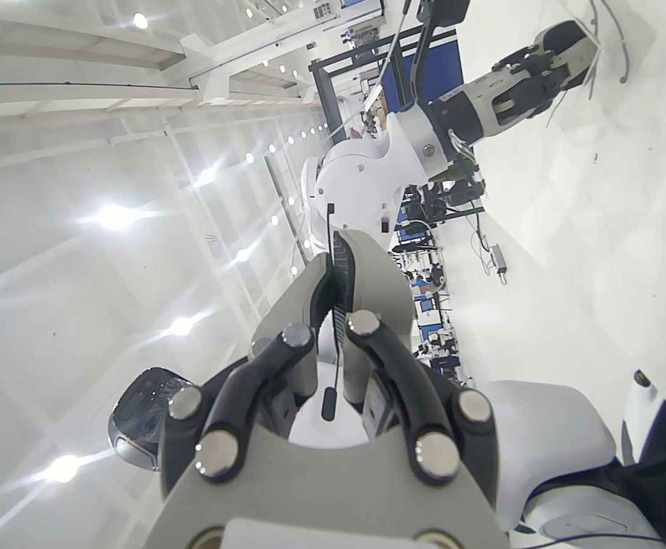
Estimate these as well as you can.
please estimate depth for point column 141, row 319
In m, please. ~3.716 meters
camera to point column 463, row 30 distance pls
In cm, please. ~56.6 centimeters
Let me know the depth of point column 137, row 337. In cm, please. ~366.1 centimeters
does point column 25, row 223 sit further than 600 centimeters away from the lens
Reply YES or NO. NO
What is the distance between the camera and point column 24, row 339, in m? ~2.772 meters
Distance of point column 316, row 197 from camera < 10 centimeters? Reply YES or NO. NO
